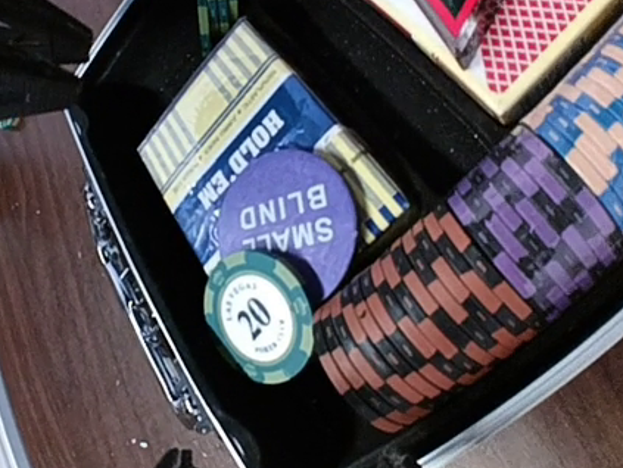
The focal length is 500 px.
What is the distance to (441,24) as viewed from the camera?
0.374ft

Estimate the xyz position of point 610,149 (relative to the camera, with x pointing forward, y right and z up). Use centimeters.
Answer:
(8.5, 5.8, 1.6)

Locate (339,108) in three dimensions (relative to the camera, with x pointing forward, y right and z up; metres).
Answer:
(0.143, 0.008, 0.037)

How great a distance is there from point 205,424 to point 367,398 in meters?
0.07

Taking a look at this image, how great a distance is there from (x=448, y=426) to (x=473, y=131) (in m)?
0.08

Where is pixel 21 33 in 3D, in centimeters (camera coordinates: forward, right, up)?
(12.7, -8.9, 6.1)

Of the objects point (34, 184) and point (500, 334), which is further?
point (34, 184)

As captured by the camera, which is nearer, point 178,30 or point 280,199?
point 280,199

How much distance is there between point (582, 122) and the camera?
8.8 centimetres

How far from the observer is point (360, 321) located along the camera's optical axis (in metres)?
0.11

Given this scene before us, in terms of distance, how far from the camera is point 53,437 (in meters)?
0.25

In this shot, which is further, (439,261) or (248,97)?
(248,97)

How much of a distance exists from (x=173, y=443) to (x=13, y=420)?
6.25 inches

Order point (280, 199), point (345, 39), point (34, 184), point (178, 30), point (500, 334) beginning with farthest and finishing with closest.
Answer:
point (34, 184) > point (178, 30) > point (345, 39) > point (280, 199) > point (500, 334)

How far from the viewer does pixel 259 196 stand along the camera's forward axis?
0.476ft

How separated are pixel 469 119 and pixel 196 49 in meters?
0.13

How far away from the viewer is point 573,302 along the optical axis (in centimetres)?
10.0

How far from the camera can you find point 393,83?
0.15 metres

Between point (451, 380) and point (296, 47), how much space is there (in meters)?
0.11

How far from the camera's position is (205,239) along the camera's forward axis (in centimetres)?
16.0

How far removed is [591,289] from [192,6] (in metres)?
0.18

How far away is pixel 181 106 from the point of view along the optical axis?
171 mm

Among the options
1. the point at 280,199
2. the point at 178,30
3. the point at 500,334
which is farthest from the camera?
the point at 178,30
